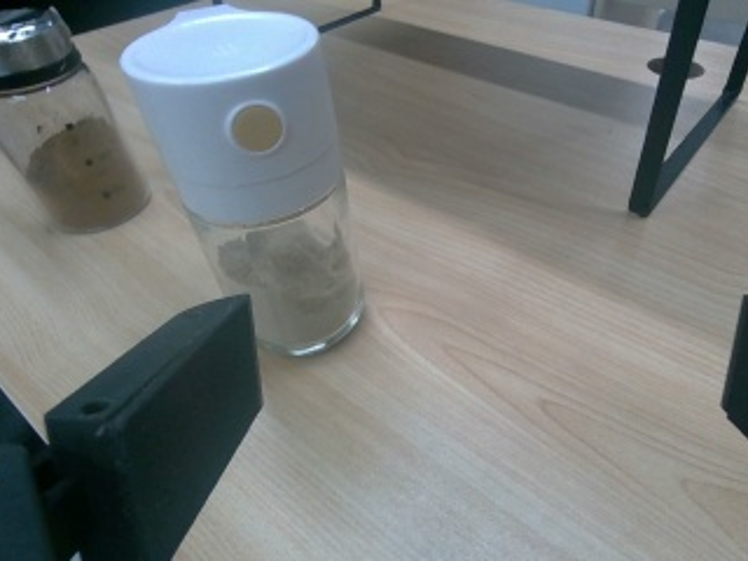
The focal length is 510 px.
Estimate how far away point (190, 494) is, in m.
0.07
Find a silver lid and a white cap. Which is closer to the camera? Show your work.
Silver lid: at (10, 40), depth ≈ 28.6 cm
White cap: at (225, 71), depth ≈ 16.4 cm
Comparison: 16.4 < 28.6
Closer to the camera: white cap
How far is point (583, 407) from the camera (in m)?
0.25
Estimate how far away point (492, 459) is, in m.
0.23
